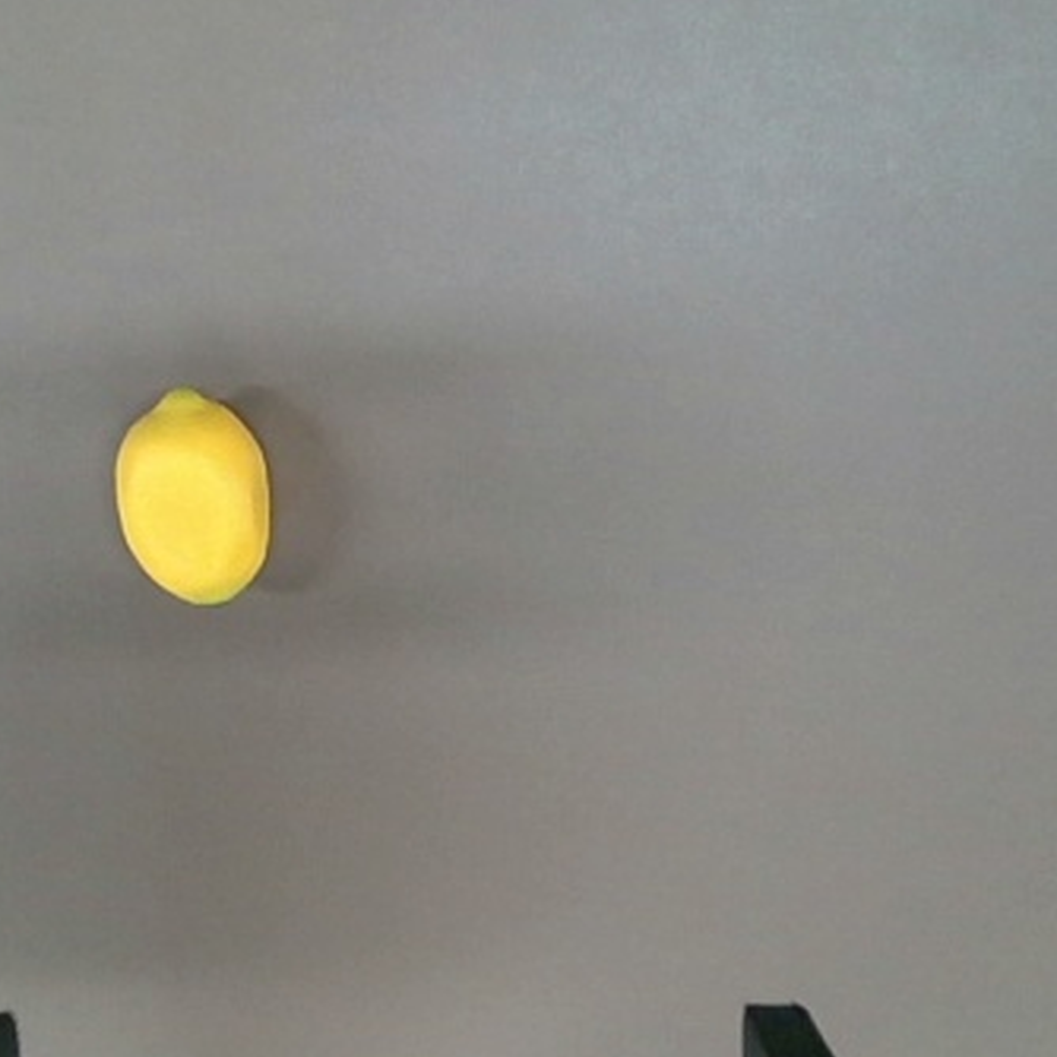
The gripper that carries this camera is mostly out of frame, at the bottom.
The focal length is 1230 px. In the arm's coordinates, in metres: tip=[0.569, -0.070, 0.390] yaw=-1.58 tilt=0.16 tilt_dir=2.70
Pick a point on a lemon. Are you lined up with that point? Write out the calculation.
Lemon: pixel (194, 498)
Spot straight below the gripper: (490, 487)
Offset right in the image: about -0.118 m
Offset up in the image: about 0.006 m
Image right, in the arm's axes = (cos(yaw), sin(yaw)) = (cos(-1.58), sin(-1.58)) = (-0.009, -1.000)
Image up, in the arm's axes = (-sin(yaw), cos(yaw)) = (1.000, -0.009)
Move = offset right * image right + offset up * image up = -0.118 * (-0.009, -1.000) + 0.006 * (1.000, -0.009) = (0.007, 0.118) m
New position = tip + move = (0.569, -0.070) + (0.007, 0.118) = (0.576, 0.048) m
Distance to move = sqrt(0.007^2 + 0.118^2) = 0.118 m
Lined up (within 0.02 m)? 0.118 >= 0.02, so no
